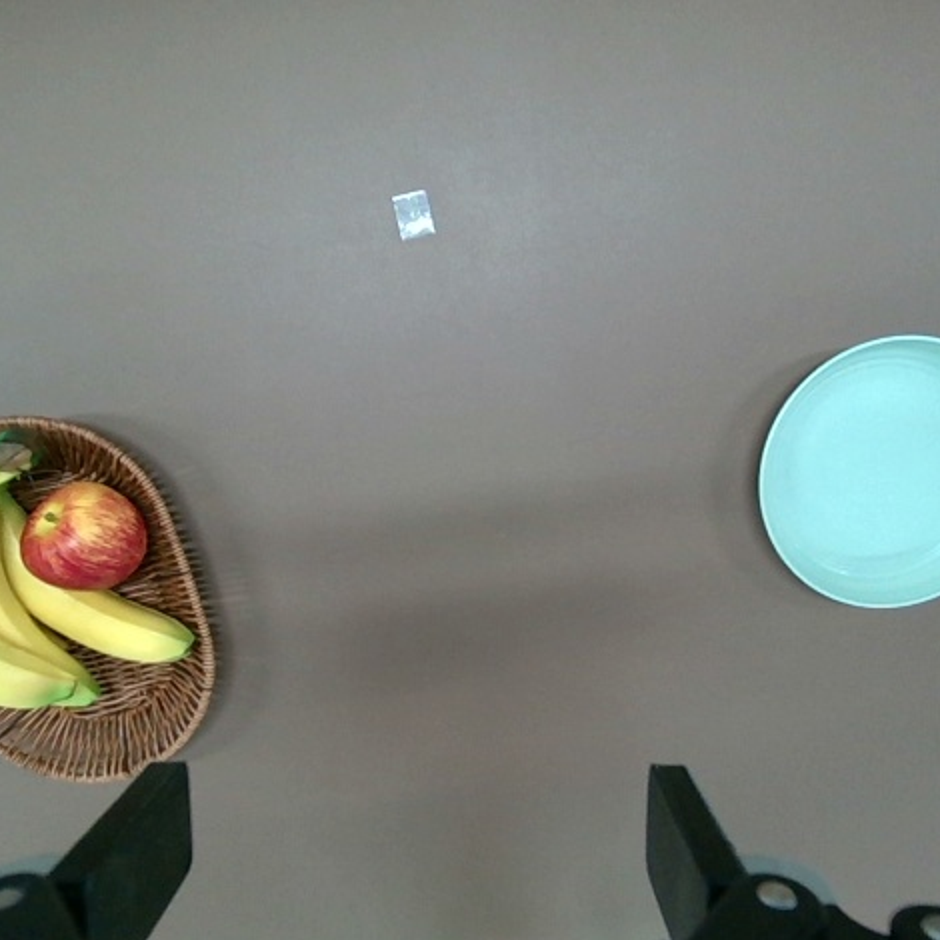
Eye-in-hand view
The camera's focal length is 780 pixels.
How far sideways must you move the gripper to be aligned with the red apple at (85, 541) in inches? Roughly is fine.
Left by 10 in.
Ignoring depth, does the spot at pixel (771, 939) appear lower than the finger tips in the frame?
Yes.
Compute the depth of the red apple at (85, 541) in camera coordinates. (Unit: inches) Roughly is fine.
About 20 in.
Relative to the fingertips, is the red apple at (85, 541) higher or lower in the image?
Higher.
